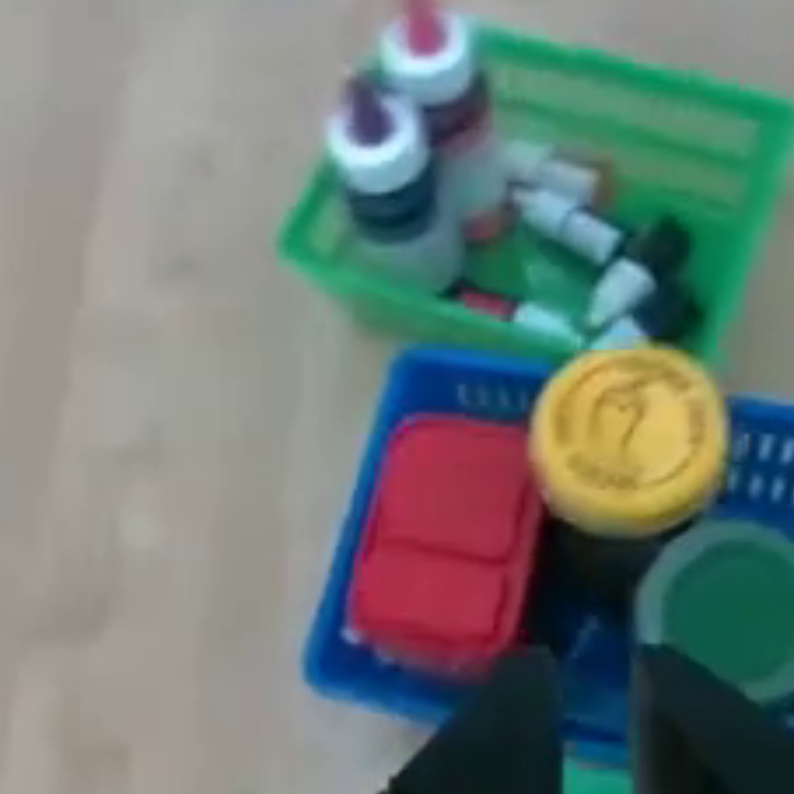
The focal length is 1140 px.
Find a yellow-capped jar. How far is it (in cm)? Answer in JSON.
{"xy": [631, 438], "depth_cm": 27.9}
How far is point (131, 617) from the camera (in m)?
0.400
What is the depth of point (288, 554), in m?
0.400
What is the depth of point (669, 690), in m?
0.094
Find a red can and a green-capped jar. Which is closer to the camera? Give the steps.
Red can: pixel (438, 533), depth ≈ 30.5 cm
Green-capped jar: pixel (743, 606), depth ≈ 26.3 cm
Compare the depths: 26.3 < 30.5
Answer: green-capped jar
